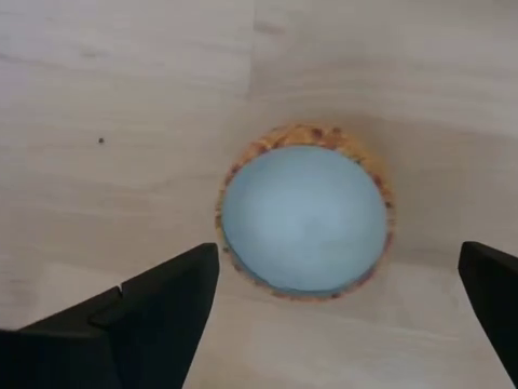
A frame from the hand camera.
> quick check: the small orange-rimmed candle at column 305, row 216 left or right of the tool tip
left
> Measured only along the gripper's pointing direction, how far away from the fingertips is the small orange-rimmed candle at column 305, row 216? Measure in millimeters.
9
